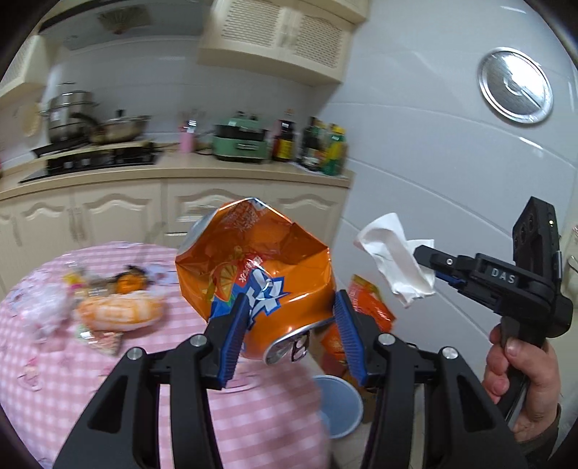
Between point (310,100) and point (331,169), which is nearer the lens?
point (331,169)
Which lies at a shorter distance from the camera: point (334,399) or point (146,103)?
point (334,399)
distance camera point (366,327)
about 87 mm
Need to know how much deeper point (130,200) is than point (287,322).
about 544 mm
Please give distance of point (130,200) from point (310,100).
about 1241 mm
